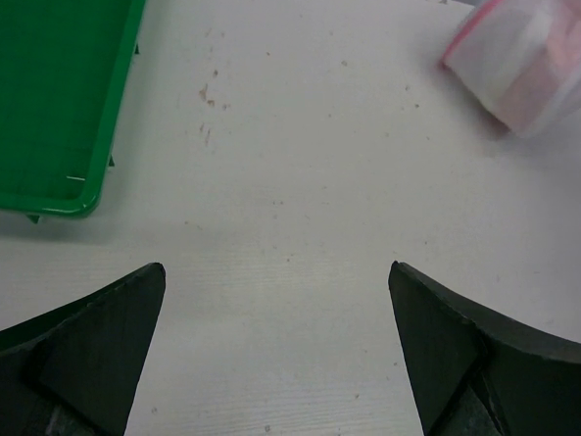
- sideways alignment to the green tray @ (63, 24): left by 23 cm
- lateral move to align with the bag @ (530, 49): right by 26 cm
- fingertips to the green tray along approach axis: 30 cm
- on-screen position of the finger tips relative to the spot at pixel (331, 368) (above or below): above
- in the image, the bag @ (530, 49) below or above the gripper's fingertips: above
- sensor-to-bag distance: 42 cm
